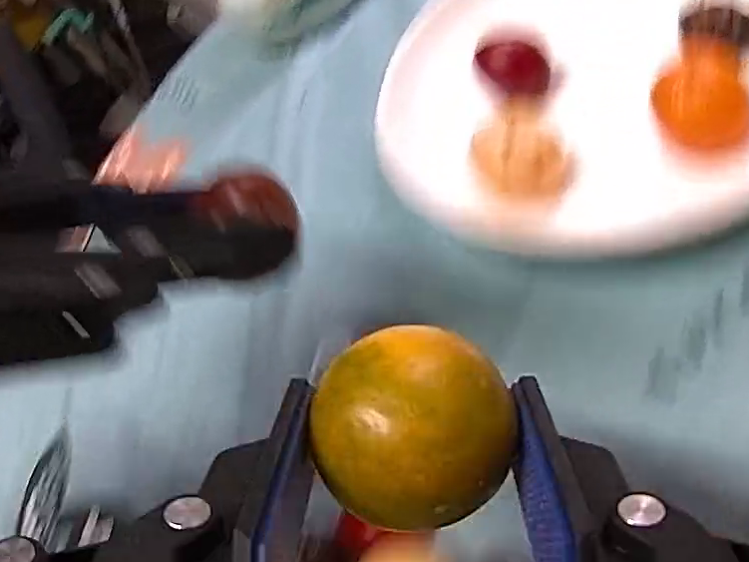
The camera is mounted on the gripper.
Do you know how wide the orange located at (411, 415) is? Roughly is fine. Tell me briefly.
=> Something like 0.04 m.
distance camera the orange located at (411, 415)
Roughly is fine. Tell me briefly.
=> Estimated at 0.09 m.
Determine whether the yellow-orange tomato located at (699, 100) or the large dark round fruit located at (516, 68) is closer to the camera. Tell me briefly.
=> The yellow-orange tomato is in front.
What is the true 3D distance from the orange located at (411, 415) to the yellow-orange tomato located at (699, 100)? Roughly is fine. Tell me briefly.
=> About 0.18 m, straight-line.
